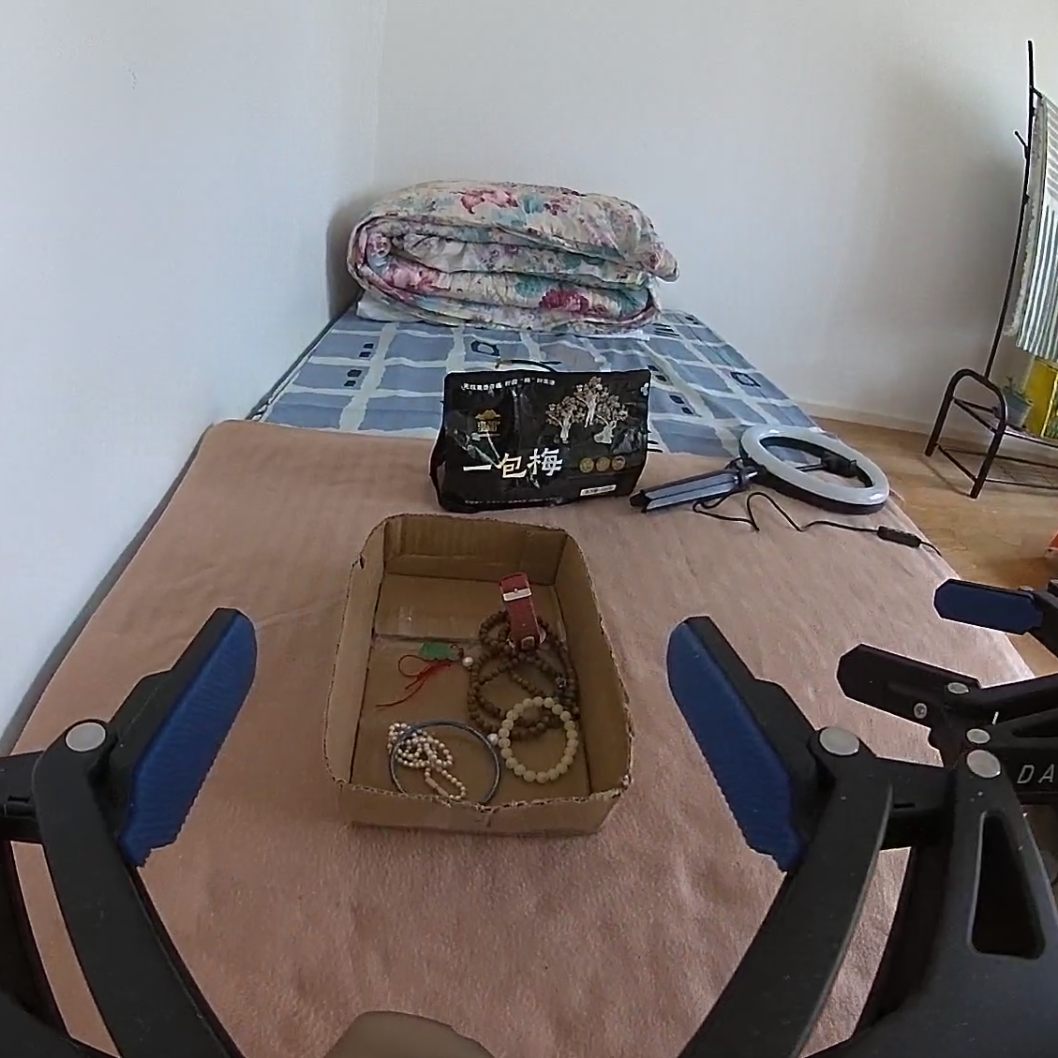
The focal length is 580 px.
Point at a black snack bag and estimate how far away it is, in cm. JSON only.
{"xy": [524, 436], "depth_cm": 60.0}
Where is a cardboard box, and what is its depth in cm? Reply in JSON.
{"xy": [424, 575], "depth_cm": 50.7}
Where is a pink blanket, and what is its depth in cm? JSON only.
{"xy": [461, 914], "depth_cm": 25.1}
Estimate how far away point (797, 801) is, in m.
0.06
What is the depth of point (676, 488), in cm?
63.8
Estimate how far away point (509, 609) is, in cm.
40.0
